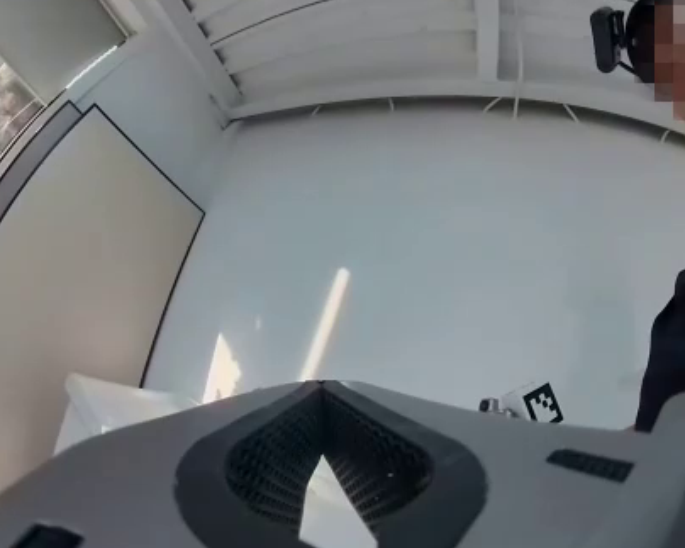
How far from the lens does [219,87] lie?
67.28 inches

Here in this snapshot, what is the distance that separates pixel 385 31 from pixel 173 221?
5.716 feet

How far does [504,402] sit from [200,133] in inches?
94.30

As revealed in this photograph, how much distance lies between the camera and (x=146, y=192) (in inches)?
44.04

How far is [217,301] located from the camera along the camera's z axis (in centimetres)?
119.1

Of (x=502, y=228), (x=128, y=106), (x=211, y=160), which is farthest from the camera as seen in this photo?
(x=211, y=160)

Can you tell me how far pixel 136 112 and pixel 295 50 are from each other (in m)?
1.207

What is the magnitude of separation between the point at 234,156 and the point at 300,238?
1.128 m

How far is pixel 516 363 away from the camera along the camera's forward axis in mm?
757

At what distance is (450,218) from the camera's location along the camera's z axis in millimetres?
1068

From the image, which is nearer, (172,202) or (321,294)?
(321,294)

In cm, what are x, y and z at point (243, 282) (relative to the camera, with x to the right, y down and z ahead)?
(-48.5, 4.5, 120.0)

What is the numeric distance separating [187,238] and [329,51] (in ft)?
5.189

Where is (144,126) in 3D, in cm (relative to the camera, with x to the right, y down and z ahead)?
(-135.2, -101.6, 131.1)

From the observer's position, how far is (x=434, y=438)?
6.9cm

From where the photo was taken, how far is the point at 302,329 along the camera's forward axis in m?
1.014

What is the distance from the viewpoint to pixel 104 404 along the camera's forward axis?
1.857 feet

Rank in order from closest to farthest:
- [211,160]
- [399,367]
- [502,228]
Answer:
[399,367], [502,228], [211,160]

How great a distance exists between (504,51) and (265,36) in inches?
62.49

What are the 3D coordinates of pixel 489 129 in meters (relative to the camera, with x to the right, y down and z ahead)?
(0.851, -0.806, 1.244)

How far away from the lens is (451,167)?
1.192 m

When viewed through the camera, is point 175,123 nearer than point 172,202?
No
